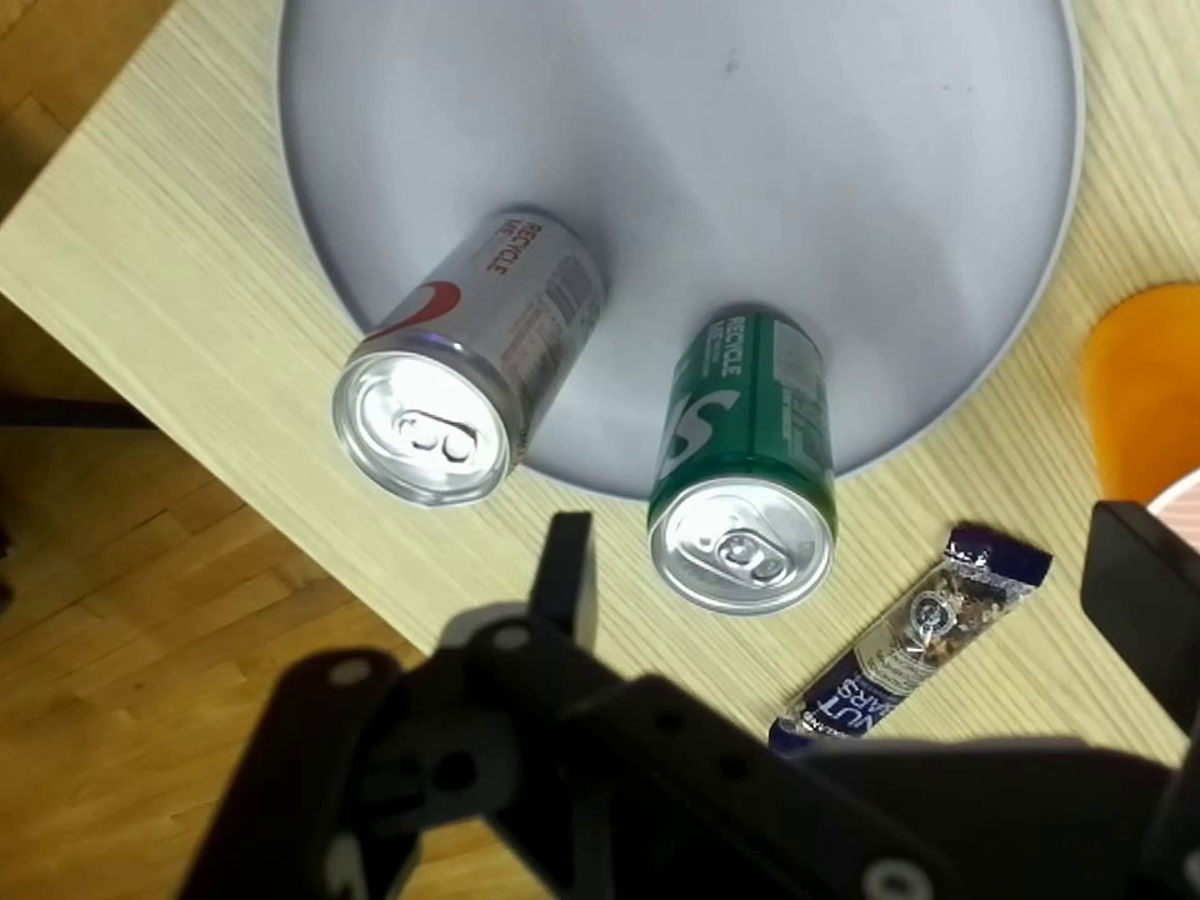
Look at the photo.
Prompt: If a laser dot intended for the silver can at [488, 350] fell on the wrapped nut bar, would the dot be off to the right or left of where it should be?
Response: right

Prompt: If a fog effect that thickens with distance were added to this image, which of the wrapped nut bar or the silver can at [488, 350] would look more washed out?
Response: the wrapped nut bar

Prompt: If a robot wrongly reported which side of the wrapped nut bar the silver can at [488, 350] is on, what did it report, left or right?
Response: right

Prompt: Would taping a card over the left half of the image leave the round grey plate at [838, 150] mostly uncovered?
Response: yes

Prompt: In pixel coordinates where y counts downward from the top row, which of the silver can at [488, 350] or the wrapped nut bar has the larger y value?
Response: the wrapped nut bar

